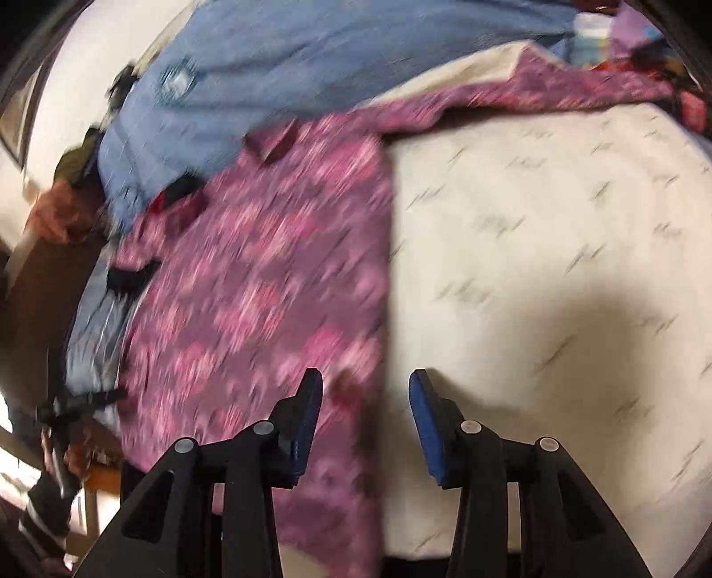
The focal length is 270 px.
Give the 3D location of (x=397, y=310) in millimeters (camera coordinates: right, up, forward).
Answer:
(19, -3, 137)

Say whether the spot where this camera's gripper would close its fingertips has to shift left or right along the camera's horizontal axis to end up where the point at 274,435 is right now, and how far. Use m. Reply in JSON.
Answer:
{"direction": "left", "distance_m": 0.027}

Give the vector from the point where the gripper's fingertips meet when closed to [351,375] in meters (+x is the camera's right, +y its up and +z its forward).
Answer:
(-0.006, 0.002, 0.000)

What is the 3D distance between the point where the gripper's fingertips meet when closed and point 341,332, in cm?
2.8

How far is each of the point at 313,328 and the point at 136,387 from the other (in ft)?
1.017

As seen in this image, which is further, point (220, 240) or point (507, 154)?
point (220, 240)

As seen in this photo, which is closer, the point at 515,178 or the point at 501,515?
the point at 501,515

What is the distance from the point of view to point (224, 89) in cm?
34.6

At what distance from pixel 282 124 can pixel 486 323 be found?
46.3 cm

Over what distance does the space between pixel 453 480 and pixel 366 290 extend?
0.105m

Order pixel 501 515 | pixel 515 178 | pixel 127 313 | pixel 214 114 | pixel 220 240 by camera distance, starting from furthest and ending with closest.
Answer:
pixel 127 313 → pixel 214 114 → pixel 220 240 → pixel 515 178 → pixel 501 515

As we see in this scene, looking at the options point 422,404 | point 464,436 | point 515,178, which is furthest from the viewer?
point 515,178

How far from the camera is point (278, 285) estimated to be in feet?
0.609

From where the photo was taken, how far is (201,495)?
0.051 metres

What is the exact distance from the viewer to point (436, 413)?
83 millimetres

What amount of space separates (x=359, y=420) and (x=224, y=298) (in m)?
0.164

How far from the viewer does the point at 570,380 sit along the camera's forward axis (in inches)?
3.29

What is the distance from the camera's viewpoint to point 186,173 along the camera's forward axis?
46.0 cm

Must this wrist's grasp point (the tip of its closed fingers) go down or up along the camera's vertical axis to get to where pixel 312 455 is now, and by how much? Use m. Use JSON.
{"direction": "down", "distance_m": 0.040}

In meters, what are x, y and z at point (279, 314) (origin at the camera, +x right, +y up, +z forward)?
(-0.053, -0.007, 0.173)

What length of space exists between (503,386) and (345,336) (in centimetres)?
8.0

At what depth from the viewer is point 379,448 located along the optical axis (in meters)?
0.112

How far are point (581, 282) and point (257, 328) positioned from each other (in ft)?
0.629

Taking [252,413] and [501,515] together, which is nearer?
[501,515]

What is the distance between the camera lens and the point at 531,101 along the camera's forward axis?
0.144 meters

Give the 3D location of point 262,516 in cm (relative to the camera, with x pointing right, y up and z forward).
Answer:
(-2.2, -4.7, 4.4)

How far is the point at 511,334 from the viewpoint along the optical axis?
0.105m
